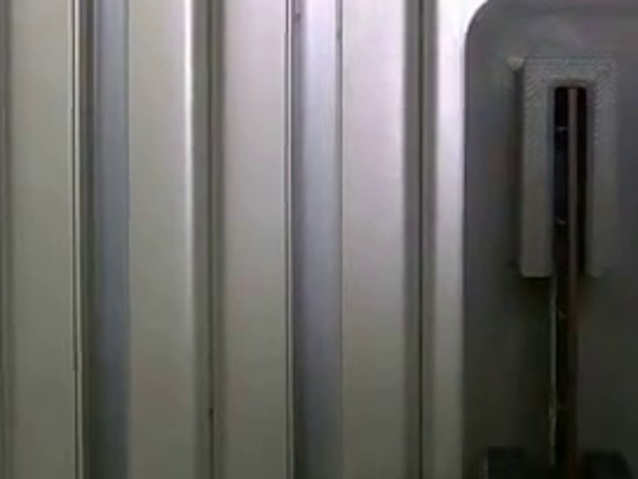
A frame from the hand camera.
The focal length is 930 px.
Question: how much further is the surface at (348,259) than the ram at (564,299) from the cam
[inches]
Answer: 1

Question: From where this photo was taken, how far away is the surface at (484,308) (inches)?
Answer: 6

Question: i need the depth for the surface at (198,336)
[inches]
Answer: 7

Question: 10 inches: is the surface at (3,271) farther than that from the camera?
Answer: no

